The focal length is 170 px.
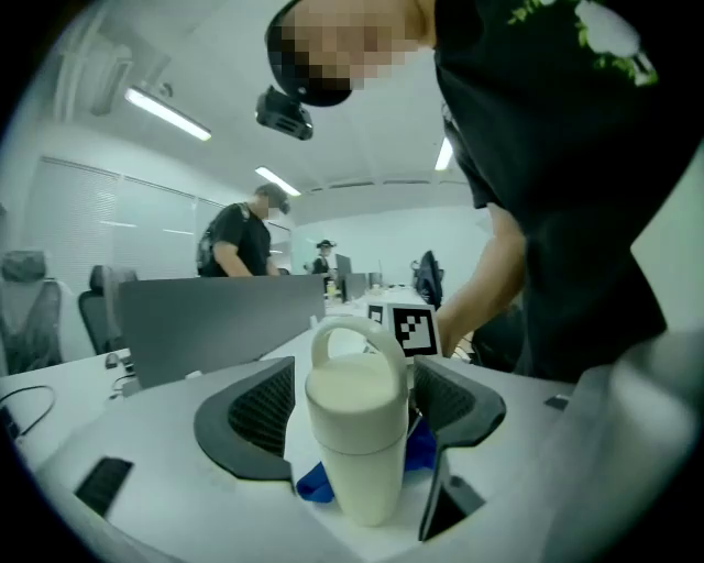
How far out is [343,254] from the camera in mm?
3980

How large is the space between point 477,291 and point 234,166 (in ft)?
12.062

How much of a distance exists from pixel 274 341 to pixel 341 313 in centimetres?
48.0

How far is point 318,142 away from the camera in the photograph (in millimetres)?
2418

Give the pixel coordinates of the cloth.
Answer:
(315, 485)

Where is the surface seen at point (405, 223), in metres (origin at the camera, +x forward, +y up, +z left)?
(3.696, 1.324, -1.167)

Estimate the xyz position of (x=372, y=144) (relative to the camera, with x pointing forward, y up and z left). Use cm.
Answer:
(251.0, 245.4, -30.5)

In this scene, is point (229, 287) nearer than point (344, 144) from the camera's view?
Yes

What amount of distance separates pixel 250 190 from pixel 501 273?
12.254ft

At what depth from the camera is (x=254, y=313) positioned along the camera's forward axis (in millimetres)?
433

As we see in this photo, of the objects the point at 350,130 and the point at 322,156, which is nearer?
the point at 350,130

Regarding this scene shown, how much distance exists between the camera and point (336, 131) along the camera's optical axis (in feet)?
7.189

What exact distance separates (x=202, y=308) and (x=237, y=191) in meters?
3.182

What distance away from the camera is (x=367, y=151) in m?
2.546

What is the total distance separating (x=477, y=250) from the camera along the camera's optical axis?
10.951 feet

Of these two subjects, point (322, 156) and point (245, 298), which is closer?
point (245, 298)

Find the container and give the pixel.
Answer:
(358, 440)

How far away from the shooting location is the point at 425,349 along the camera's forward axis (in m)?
0.161

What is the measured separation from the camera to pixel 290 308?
601 mm
